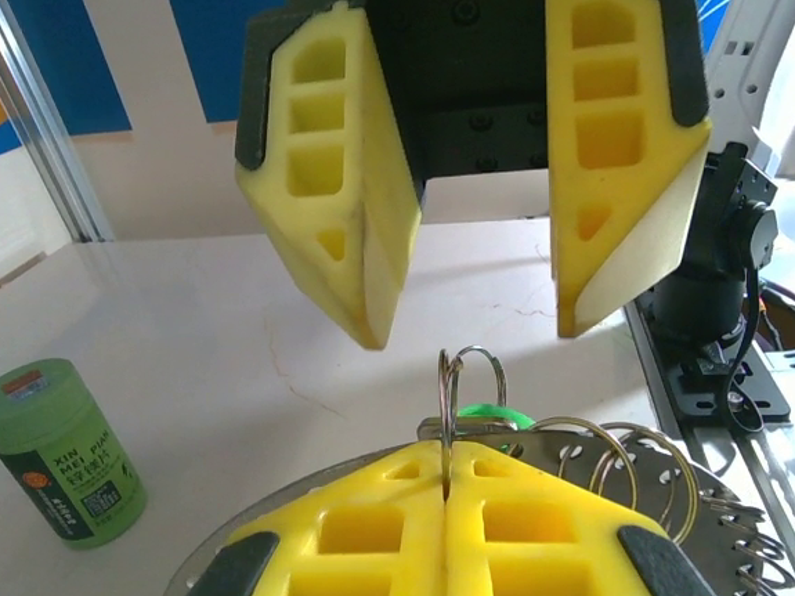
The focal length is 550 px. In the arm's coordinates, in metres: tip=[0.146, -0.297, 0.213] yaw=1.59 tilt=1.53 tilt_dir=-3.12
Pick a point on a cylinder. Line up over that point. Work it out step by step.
Cylinder: at (62, 454)
Where the gripper would land: below the picture
Offset right in the picture: about -0.223 m
Offset up in the picture: about 0.141 m
Picture right, in the arm's axes = (cos(yaw), sin(yaw)) = (cos(1.59), sin(1.59)) = (-0.019, 1.000)
Picture up, in the arm's axes = (-sin(yaw), cos(yaw)) = (-1.000, -0.019)
Move = offset right * picture right + offset up * picture up = -0.223 * (-0.019, 1.000) + 0.141 * (-1.000, -0.019) = (-0.137, -0.226) m
Target = tip + move = (0.146, -0.297) + (-0.137, -0.226) = (0.009, -0.523) m
Distance to move = sqrt((-0.137)^2 + (-0.226)^2) = 0.264 m
Lined up to begin with (within 0.02 m)? 0.264 >= 0.02, so no
